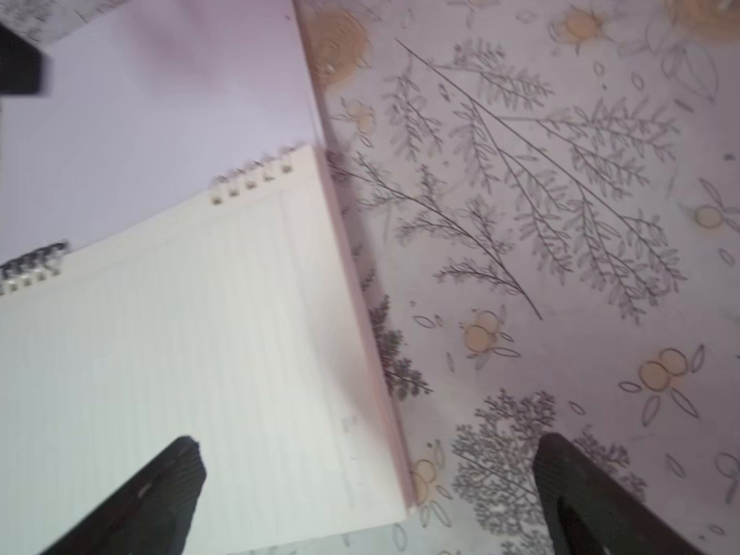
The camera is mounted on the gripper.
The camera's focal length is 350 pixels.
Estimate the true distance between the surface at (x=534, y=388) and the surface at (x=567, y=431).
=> 1.7 centimeters.
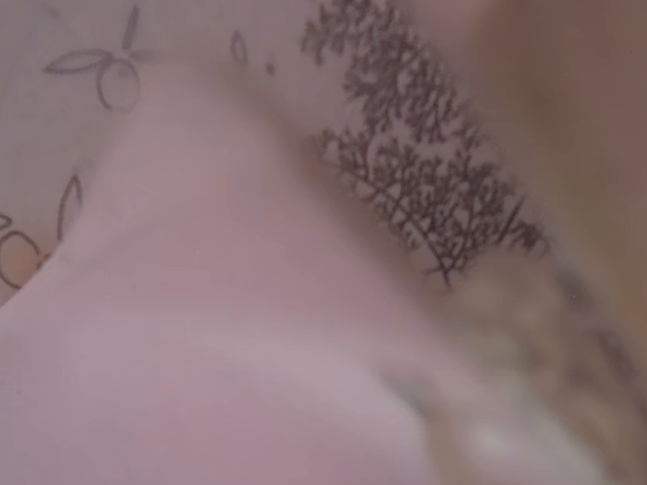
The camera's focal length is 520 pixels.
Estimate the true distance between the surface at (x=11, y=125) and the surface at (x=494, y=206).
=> 7.4 centimeters.
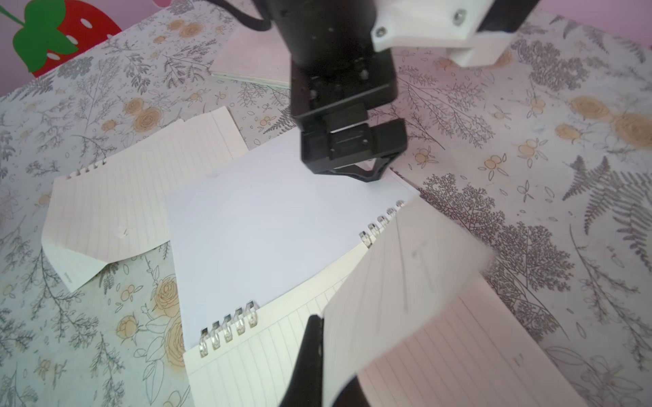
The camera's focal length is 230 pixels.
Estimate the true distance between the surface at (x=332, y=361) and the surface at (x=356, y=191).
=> 16.1 centimeters.
